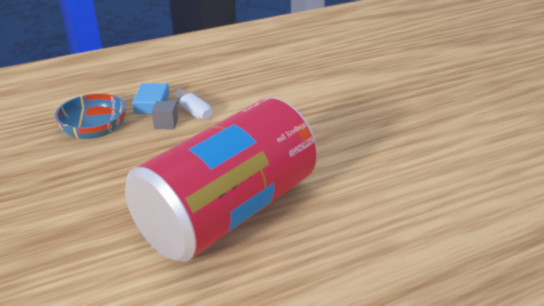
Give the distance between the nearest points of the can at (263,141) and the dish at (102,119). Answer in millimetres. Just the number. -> 112
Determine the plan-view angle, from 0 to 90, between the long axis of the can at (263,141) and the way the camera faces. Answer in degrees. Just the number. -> 43
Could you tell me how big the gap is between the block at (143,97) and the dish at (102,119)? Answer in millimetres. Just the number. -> 6
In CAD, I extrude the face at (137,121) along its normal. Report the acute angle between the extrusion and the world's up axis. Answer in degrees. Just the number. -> 0
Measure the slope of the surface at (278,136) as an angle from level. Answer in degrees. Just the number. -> 39
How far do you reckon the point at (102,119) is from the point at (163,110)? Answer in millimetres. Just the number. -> 60
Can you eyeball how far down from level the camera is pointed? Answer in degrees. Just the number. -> 35
